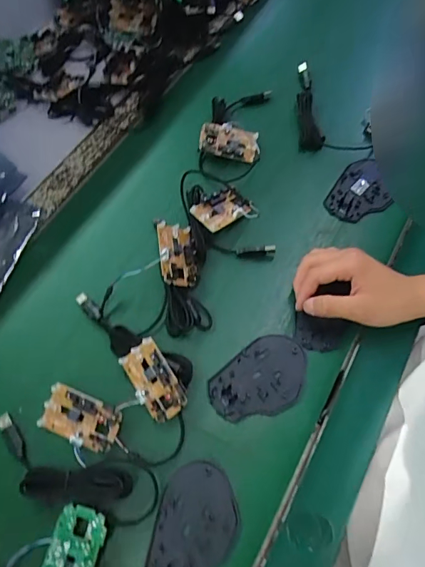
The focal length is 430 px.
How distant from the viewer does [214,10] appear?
2.340 feet

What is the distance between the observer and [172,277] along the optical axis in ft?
1.613

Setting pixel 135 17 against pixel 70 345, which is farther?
pixel 135 17

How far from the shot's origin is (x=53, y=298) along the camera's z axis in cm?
54.3

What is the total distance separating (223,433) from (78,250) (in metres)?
0.295

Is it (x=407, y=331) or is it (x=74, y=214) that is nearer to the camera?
(x=407, y=331)

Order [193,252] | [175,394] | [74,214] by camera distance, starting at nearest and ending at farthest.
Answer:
[175,394] < [193,252] < [74,214]

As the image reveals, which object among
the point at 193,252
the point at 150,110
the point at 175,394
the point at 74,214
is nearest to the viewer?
the point at 175,394

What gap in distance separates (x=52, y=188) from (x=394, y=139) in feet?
2.882

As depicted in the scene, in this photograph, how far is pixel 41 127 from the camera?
0.648 metres

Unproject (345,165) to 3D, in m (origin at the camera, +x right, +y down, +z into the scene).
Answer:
(0.185, -0.164, 0.585)

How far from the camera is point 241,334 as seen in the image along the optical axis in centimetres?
48.7

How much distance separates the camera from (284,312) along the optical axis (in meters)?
0.498

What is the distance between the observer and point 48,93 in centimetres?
64.1

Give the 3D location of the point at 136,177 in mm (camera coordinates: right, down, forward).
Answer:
(-112, -157, 630)

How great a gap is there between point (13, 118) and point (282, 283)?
1.590 ft

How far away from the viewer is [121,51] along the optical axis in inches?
26.09

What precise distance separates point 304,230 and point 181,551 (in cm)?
36.6

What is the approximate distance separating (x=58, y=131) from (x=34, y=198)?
0.130 m

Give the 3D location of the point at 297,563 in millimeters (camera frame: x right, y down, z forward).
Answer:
(76, 246, 398)

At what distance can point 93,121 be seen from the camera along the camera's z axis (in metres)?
0.633

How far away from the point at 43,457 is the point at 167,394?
0.147 meters

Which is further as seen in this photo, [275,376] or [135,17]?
[135,17]
